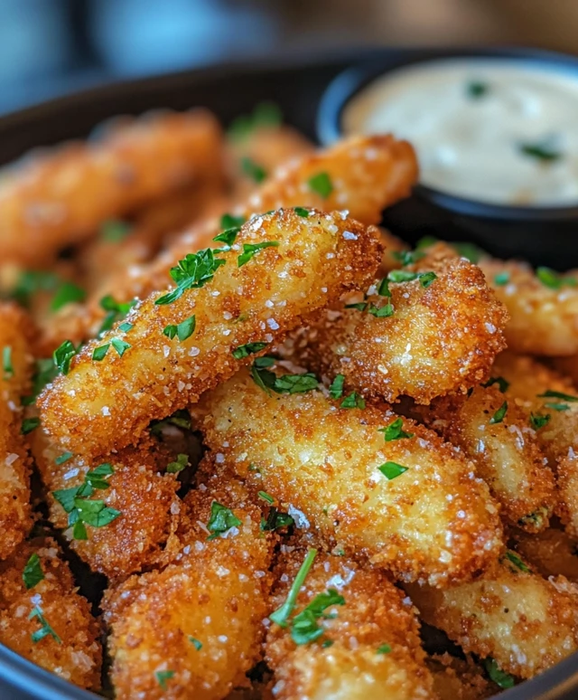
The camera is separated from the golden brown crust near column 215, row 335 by 238 mm.
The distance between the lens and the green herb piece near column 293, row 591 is 230 mm.
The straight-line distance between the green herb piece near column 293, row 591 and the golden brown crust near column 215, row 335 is 52 mm.
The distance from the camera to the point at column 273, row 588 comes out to 238 mm.
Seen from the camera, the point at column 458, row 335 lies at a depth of 236 mm.
